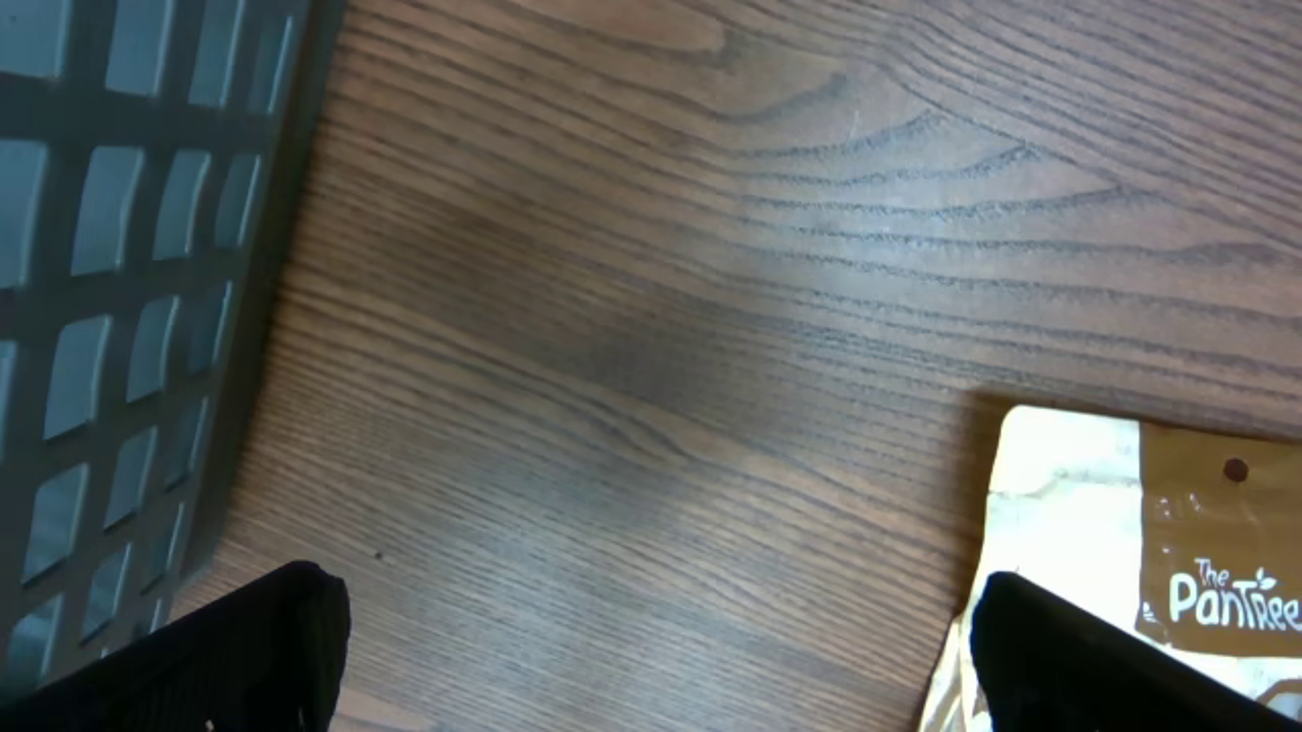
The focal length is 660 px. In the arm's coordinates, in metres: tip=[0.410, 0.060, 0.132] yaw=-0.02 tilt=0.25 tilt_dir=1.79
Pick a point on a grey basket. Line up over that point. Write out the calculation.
Grey basket: pixel (159, 90)
Going straight down, the gripper lands at: (675, 379)
Error right in the image ≈ -0.103 m
Error up in the image ≈ 0.078 m
Image right, in the arm's axes = (cos(yaw), sin(yaw)) = (cos(-0.02), sin(-0.02)) = (1.000, -0.020)
Image up, in the arm's axes = (-sin(yaw), cos(yaw)) = (0.020, 1.000)
Move = error right * image right + error up * image up = -0.103 * (1.000, -0.020) + 0.078 * (0.020, 1.000) = (-0.101, 0.080) m
Target = tip + move = (0.410, 0.060) + (-0.101, 0.080) = (0.309, 0.140) m
Distance to move = sqrt((-0.101)^2 + 0.080^2) = 0.129 m
Lined up before the move (within 0.02 m)? 0.129 >= 0.02, so no
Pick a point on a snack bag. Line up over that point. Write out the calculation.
Snack bag: pixel (1146, 511)
Going straight down, the gripper lands at: (675, 379)
Error right in the image ≈ 0.159 m
Error up in the image ≈ -0.038 m
Image right, in the arm's axes = (cos(yaw), sin(yaw)) = (cos(-0.02), sin(-0.02)) = (1.000, -0.020)
Image up, in the arm's axes = (-sin(yaw), cos(yaw)) = (0.020, 1.000)
Move = error right * image right + error up * image up = 0.159 * (1.000, -0.020) + (-0.038) * (0.020, 1.000) = (0.158, -0.041) m
Target = tip + move = (0.410, 0.060) + (0.158, -0.041) = (0.568, 0.019) m
Distance to move = sqrt(0.158^2 + (-0.041)^2) = 0.163 m
Lined up before the move (within 0.02 m)? 0.163 >= 0.02, so no
